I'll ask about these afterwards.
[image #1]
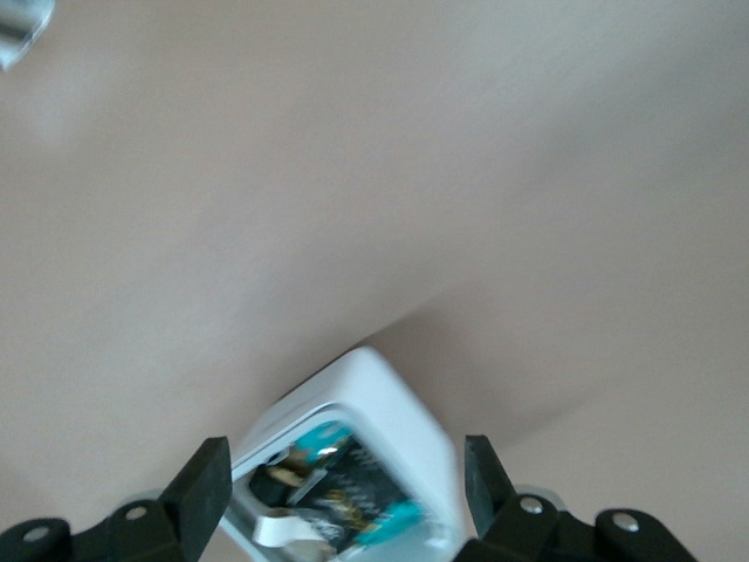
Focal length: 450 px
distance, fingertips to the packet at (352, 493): 0.21 m
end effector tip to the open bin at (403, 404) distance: 0.23 m
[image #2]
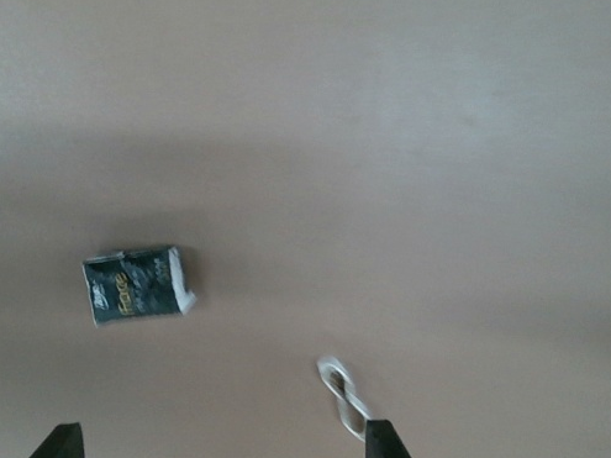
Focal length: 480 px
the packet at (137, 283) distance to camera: 0.37 m
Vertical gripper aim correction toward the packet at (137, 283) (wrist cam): up
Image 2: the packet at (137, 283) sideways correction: 0.08 m to the left
